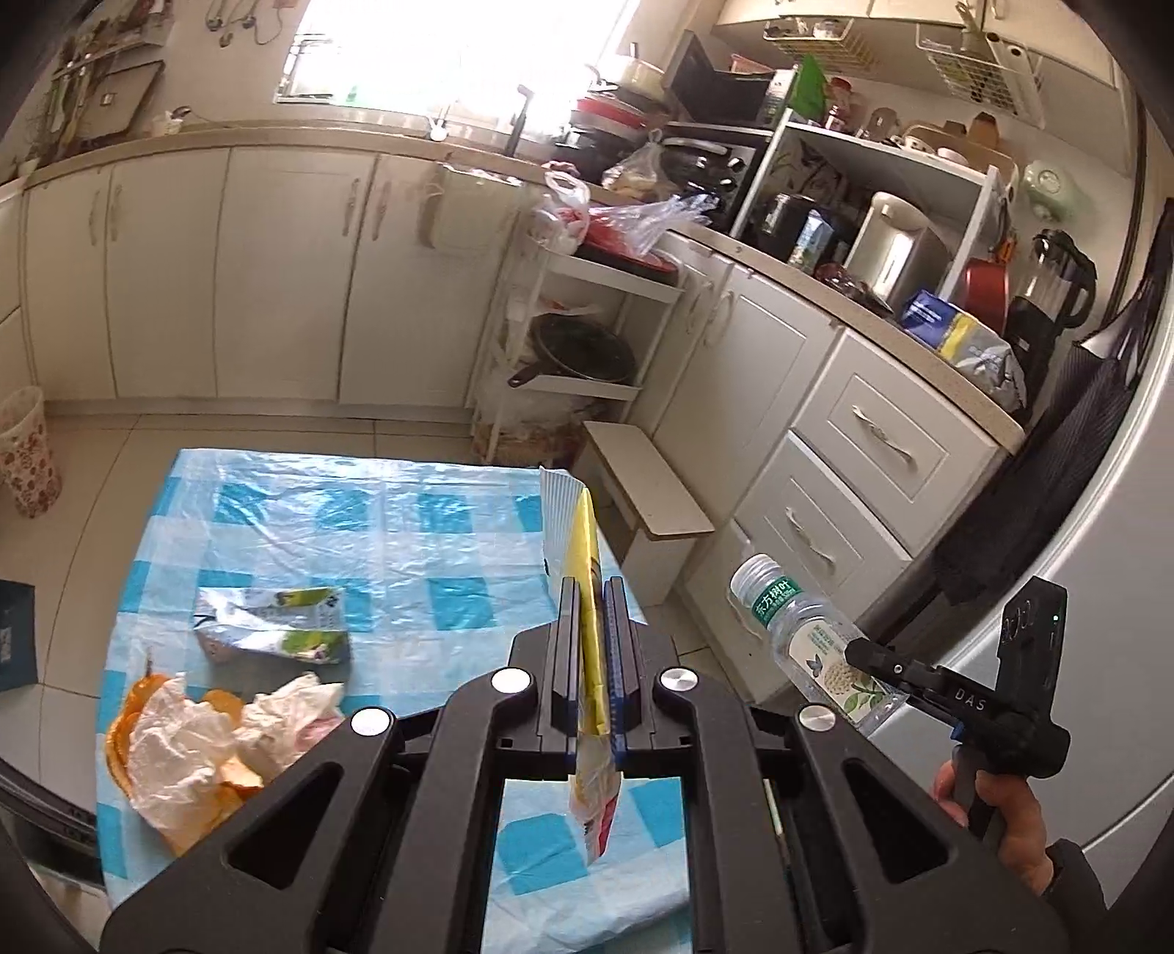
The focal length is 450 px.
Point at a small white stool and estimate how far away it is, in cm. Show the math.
Position in the image: (625, 472)
Opposite edges: (604, 422), (679, 572)
Size in pixels = √((679 - 604)² + (572 - 422)²) = 168 px
Real size ≈ 39.6 cm
Distance from the camera = focal length · real size / size in pixels = 450 · 39.6 / 168 = 106.1 cm
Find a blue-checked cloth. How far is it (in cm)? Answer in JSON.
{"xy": [434, 551], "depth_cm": 41.9}
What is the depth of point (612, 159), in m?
1.160
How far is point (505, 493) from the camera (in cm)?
52.1
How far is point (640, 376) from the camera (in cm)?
115.2
